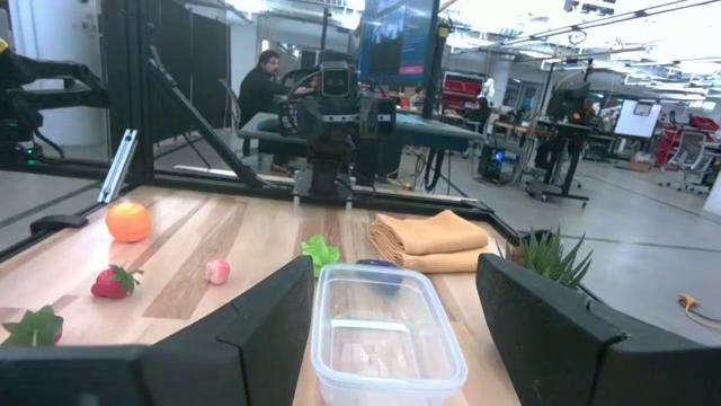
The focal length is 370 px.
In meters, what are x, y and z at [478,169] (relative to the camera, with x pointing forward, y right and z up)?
(5.154, 1.637, 0.508)

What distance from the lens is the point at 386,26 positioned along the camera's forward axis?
117.7cm

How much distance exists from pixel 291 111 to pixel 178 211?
260 mm

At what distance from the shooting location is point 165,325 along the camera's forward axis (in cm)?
35.7

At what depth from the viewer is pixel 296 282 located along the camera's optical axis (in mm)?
86

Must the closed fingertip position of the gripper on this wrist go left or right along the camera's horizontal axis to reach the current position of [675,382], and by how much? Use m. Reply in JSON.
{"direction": "right", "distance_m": 0.029}

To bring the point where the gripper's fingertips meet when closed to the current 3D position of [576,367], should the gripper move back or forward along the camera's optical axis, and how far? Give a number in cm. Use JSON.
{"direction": "back", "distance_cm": 4.5}

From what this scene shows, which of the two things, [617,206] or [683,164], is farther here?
[683,164]

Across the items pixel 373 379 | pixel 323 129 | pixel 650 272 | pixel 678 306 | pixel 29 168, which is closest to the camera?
pixel 373 379

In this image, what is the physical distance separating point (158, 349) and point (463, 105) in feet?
17.036

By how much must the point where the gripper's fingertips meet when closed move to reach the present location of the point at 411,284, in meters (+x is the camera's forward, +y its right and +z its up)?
(0.307, 0.046, -0.071)

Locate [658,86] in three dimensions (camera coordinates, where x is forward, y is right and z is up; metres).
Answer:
(4.892, 3.996, 1.610)

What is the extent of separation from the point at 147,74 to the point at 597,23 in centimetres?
557.4

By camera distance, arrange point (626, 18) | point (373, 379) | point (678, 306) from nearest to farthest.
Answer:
point (373, 379)
point (678, 306)
point (626, 18)

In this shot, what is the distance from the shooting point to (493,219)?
789mm

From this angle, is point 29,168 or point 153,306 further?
point 29,168

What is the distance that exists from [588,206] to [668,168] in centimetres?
209.5

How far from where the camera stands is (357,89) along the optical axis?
59.4 cm

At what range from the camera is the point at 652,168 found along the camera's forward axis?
212.32 inches

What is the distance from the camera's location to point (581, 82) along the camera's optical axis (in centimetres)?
423.6

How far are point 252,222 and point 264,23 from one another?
4.545 m

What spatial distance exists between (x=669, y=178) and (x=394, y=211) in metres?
6.393

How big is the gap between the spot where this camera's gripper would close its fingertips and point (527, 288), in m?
0.039

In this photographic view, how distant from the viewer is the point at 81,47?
3.285 m

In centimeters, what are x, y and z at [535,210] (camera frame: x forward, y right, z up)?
(395.0, 187.9, -4.8)

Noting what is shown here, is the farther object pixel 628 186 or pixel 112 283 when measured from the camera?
pixel 628 186

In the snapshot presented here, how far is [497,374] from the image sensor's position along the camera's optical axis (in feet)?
1.175
